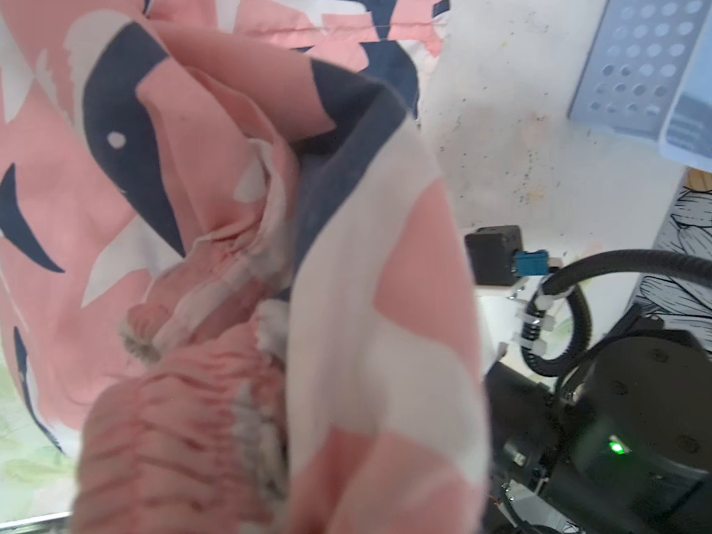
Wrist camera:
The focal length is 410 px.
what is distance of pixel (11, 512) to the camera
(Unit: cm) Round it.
about 27 centimeters
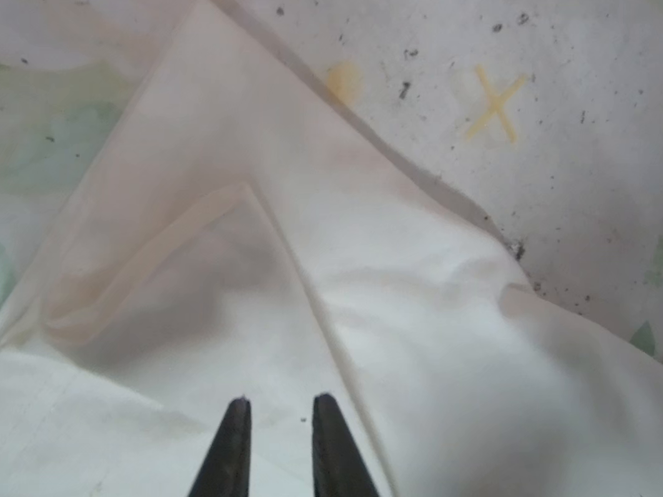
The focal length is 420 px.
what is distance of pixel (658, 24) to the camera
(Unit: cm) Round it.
about 18 centimeters
